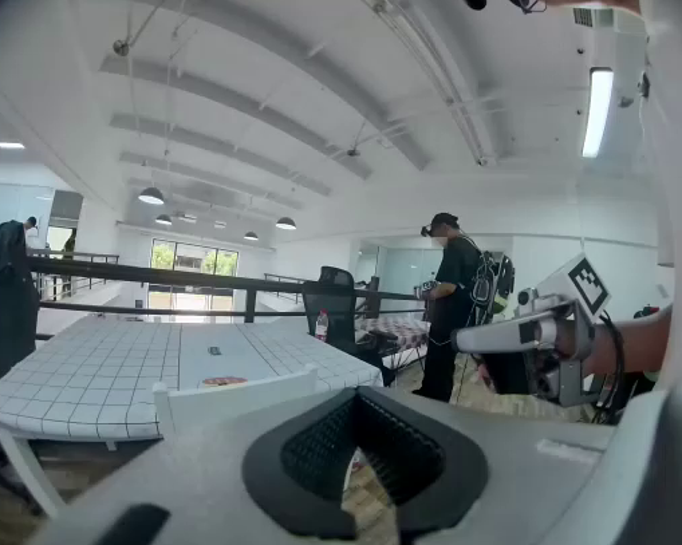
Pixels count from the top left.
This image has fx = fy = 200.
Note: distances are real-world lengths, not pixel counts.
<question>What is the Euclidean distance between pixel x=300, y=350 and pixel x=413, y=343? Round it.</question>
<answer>1.0 m</answer>
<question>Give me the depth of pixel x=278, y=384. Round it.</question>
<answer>0.4 m</answer>
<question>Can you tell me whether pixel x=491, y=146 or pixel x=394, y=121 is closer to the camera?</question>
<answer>Pixel x=491, y=146</answer>
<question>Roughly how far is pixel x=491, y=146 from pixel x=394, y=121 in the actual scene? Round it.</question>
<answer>1.5 m</answer>
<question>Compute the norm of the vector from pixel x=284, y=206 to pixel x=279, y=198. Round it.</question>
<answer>0.4 m</answer>
